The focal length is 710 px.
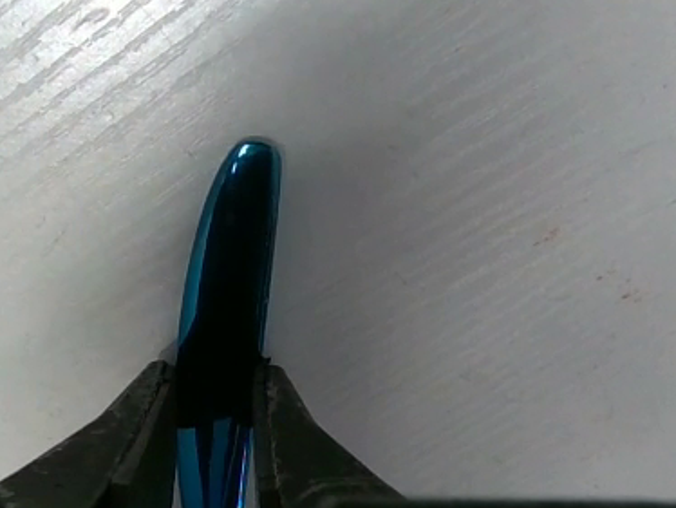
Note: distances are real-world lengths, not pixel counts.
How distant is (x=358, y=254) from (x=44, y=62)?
2.71 inches

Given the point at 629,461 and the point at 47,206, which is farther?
the point at 629,461

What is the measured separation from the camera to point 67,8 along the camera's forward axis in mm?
122

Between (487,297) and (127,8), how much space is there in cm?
8.8

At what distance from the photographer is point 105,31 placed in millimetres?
124

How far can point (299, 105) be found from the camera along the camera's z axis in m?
0.13

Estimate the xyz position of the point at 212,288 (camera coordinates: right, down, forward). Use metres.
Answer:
(-0.025, 0.007, 0.137)

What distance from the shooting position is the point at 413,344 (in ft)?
0.49

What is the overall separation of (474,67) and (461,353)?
57 millimetres

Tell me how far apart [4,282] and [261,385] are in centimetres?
5.7

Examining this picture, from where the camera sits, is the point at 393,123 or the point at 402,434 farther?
the point at 402,434

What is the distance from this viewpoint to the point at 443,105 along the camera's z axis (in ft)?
0.44

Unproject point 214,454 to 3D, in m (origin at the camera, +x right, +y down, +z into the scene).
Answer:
(-0.026, 0.041, 0.142)

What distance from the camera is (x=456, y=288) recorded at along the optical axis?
0.480ft

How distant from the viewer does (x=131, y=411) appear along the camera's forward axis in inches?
4.26

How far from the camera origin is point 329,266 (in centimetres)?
14.2

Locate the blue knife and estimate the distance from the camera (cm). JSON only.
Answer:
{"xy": [230, 248], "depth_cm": 13.5}

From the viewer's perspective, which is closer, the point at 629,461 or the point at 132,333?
the point at 132,333
